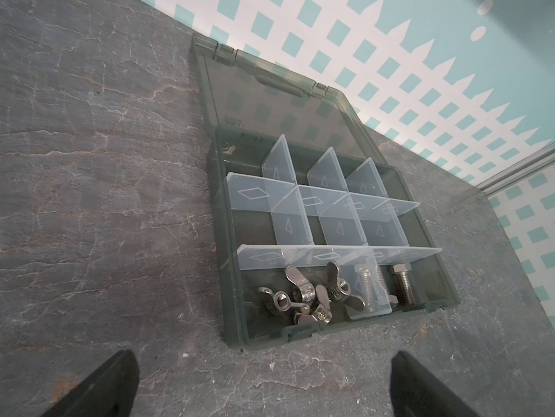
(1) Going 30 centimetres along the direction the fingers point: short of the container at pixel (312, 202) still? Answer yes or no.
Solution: No
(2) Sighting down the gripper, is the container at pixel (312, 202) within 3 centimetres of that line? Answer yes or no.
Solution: No
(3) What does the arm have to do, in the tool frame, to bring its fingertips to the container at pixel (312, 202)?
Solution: 6.5 centimetres right, 2.9 centimetres down and 21.5 centimetres forward
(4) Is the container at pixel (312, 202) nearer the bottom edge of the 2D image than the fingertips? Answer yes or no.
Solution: No
